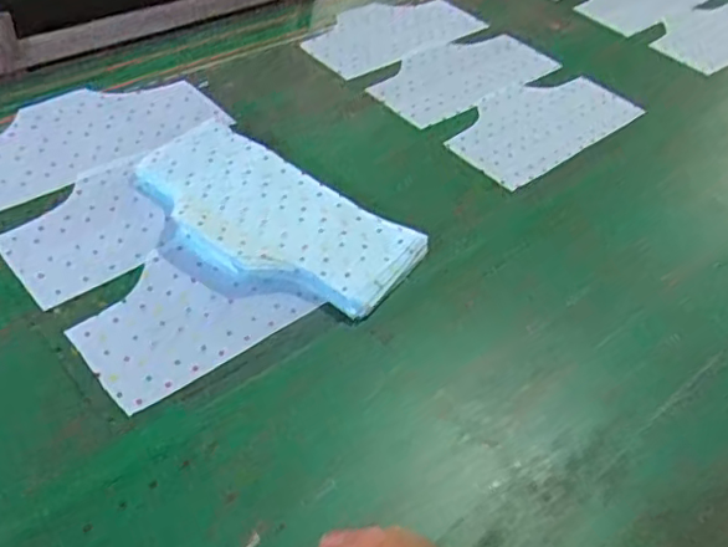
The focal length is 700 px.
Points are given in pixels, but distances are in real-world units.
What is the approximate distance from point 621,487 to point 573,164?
50.2cm

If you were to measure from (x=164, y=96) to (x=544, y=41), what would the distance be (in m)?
0.75

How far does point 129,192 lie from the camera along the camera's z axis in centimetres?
82.3

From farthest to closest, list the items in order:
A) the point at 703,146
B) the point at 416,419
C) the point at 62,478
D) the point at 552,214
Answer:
the point at 703,146 → the point at 552,214 → the point at 416,419 → the point at 62,478

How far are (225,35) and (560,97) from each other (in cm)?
57.7

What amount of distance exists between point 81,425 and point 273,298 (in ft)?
0.72

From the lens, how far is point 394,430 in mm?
640

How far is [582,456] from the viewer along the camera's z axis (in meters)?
0.64

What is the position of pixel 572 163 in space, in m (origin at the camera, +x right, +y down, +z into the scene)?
(0.290, -0.153, 0.982)

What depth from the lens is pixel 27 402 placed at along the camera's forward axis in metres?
0.62

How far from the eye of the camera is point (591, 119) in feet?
3.42

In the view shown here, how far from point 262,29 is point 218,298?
2.176 feet

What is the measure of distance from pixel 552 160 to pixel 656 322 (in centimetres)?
31.0

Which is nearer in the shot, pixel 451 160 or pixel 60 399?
pixel 60 399

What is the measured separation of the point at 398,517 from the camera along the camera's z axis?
0.58 m

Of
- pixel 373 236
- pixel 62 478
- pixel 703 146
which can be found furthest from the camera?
pixel 703 146

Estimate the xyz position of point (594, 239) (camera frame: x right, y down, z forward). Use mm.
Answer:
(278, -41, 851)

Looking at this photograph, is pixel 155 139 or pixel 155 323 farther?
pixel 155 139

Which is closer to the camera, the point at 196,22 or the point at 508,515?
the point at 508,515

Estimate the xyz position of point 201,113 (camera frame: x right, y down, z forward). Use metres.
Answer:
(-0.217, -0.214, 0.943)

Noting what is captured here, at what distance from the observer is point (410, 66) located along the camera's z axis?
1119mm

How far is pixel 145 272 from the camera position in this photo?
0.74m

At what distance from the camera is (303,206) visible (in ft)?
2.65
